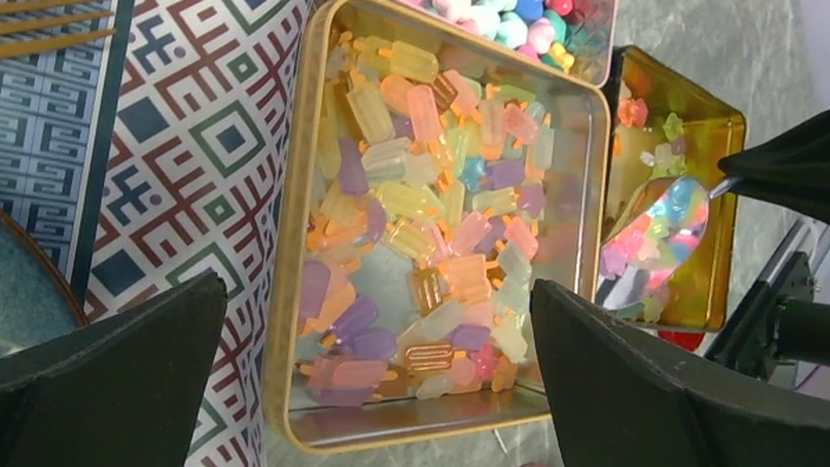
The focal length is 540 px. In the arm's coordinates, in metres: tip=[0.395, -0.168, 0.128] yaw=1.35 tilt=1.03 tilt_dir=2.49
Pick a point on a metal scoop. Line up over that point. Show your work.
Metal scoop: pixel (660, 227)
Spot straight below the gripper: (281, 272)
Error right in the picture ~ 0.255 m
Error up in the picture ~ 0.021 m
Picture right, in the arm's axes = (cos(yaw), sin(yaw)) = (cos(1.35), sin(1.35)) = (0.219, 0.976)
Picture up, in the arm's axes = (-sin(yaw), cos(yaw)) = (-0.976, 0.219)
Move = error right * picture right + error up * picture up = 0.255 * (0.219, 0.976) + 0.021 * (-0.976, 0.219) = (0.035, 0.253) m
Goal = tip + move = (0.395, -0.168) + (0.035, 0.253) = (0.430, 0.085) m
Distance to move = sqrt(0.035**2 + 0.253**2) = 0.255 m
Lined up before the move (within 0.02 m)? 0.255 >= 0.02, so no
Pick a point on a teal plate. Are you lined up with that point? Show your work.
Teal plate: pixel (17, 304)
Spot straight below the gripper: (281, 272)
Error right in the picture ~ -0.083 m
Error up in the picture ~ -0.009 m
Picture right, in the arm's axes = (cos(yaw), sin(yaw)) = (cos(1.35), sin(1.35)) = (0.219, 0.976)
Picture up, in the arm's axes = (-sin(yaw), cos(yaw)) = (-0.976, 0.219)
Move = error right * picture right + error up * picture up = -0.083 * (0.219, 0.976) + (-0.009) * (-0.976, 0.219) = (-0.009, -0.083) m
Goal = tip + move = (0.395, -0.168) + (-0.009, -0.083) = (0.386, -0.251) m
Distance to move = sqrt((-0.009)**2 + (-0.083)**2) = 0.083 m
Lined up (within 0.02 m)? 0.083 >= 0.02, so no
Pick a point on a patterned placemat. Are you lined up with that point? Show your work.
Patterned placemat: pixel (133, 148)
Spot straight below the gripper: (281, 272)
Error right in the picture ~ -0.046 m
Error up in the picture ~ 0.048 m
Picture right, in the arm's axes = (cos(yaw), sin(yaw)) = (cos(1.35), sin(1.35)) = (0.219, 0.976)
Picture up, in the arm's axes = (-sin(yaw), cos(yaw)) = (-0.976, 0.219)
Move = error right * picture right + error up * picture up = -0.046 * (0.219, 0.976) + 0.048 * (-0.976, 0.219) = (-0.057, -0.034) m
Goal = tip + move = (0.395, -0.168) + (-0.057, -0.034) = (0.338, -0.202) m
Distance to move = sqrt((-0.057)**2 + (-0.034)**2) = 0.066 m
Lined up (within 0.02 m)? 0.066 >= 0.02, so no
